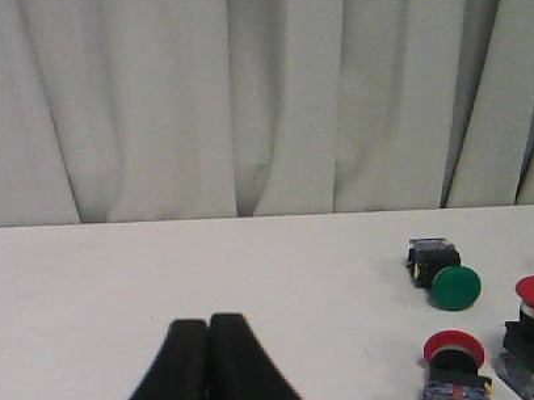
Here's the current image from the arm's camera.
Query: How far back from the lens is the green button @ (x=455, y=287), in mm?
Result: 529 mm
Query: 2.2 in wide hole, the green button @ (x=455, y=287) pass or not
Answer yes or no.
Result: Yes
